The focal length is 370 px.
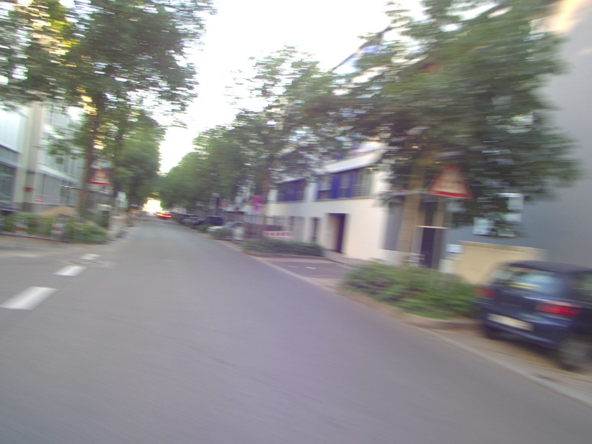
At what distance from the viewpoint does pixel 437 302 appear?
24.6 ft

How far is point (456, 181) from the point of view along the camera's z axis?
7.81 metres

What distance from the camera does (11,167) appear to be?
918 inches

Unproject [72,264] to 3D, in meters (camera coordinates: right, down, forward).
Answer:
(-5.84, 1.08, 9.43)

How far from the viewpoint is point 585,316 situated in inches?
216

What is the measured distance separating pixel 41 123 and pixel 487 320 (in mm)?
33758

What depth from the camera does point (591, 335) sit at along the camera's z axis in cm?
559

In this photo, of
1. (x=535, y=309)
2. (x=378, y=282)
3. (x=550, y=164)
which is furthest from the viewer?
(x=378, y=282)

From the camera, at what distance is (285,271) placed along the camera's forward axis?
14504 millimetres

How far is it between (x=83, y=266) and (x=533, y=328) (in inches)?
385

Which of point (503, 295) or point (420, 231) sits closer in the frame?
point (503, 295)

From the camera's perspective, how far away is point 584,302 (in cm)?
553

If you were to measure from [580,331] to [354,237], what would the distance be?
16.4 metres

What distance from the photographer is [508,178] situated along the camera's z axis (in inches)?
366

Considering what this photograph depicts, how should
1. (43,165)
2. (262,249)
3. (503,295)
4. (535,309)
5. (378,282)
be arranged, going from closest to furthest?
1. (535,309)
2. (503,295)
3. (378,282)
4. (262,249)
5. (43,165)

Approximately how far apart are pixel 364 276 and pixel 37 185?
98.7 feet

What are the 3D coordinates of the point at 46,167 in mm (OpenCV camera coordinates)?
(-21138, -4464, 30694)

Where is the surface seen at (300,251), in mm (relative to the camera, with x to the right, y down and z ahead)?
(268, 1582, 20323)

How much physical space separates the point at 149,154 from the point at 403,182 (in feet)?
115

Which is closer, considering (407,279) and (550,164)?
(550,164)

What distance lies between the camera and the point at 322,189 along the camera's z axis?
2710 cm

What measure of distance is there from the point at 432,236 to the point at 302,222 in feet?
41.2
